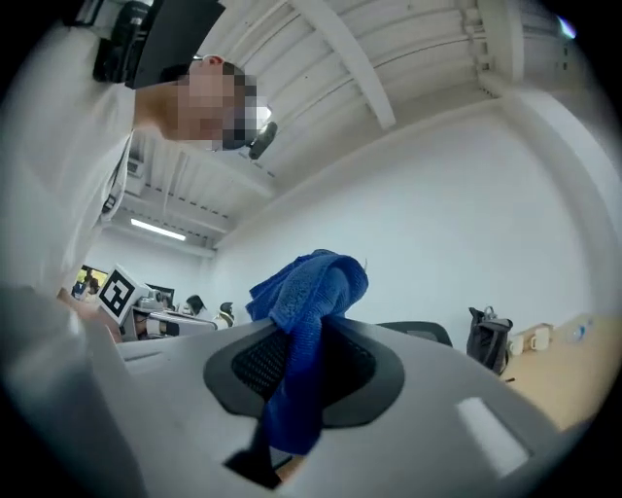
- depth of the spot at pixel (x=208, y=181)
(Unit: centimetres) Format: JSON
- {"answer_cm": 188.2}
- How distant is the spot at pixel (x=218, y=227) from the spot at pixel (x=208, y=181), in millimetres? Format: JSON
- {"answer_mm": 1052}
